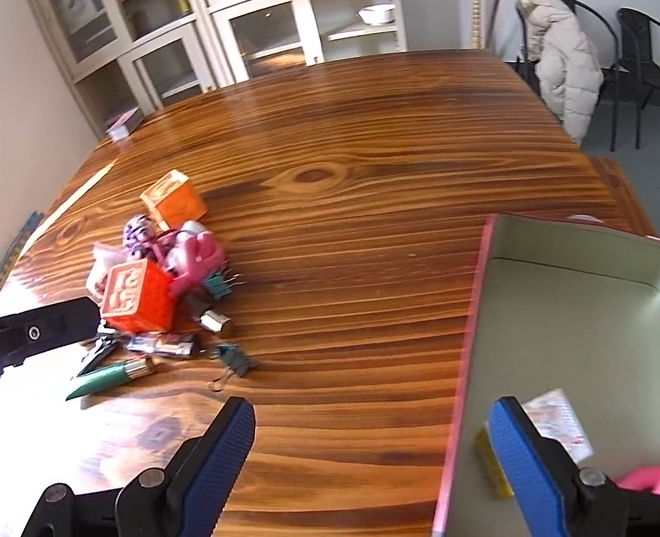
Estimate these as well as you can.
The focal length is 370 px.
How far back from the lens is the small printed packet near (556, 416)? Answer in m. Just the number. 0.159
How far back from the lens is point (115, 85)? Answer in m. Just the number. 1.726
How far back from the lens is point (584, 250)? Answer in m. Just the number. 0.243
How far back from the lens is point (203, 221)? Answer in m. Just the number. 0.424
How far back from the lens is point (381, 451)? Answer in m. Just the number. 0.217
